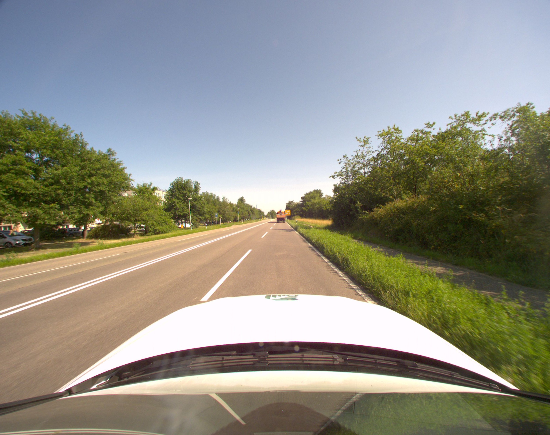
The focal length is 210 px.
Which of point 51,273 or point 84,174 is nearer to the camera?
point 51,273

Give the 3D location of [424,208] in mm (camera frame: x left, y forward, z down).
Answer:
(-7226, 10186, -364)

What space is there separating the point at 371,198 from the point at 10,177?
27.3m

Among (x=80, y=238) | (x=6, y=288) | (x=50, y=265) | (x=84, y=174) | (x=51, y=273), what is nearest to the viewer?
(x=6, y=288)

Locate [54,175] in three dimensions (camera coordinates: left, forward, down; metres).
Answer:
(17.14, 15.70, -3.06)

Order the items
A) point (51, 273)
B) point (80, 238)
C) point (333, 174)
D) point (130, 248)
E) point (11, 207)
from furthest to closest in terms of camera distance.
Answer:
point (80, 238) > point (333, 174) > point (11, 207) > point (130, 248) > point (51, 273)

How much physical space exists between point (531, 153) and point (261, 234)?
1579cm

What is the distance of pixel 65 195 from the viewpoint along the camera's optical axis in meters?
15.9

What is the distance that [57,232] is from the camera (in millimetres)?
30435

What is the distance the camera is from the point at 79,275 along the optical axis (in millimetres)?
5907

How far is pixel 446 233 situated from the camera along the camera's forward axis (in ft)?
26.5

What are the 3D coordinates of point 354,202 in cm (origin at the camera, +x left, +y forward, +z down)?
(-767, 2101, -138)

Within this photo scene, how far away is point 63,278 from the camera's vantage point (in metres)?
5.63

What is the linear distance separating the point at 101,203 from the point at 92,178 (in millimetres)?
2492

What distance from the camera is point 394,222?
38.5 feet

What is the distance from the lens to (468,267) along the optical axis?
609cm

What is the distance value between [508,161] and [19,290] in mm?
17299

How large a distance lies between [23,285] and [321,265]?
7818 mm

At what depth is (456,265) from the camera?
252 inches

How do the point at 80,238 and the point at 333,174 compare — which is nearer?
the point at 333,174

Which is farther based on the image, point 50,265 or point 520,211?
point 50,265

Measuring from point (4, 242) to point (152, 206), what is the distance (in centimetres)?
1393

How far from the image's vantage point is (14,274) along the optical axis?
6.68 meters
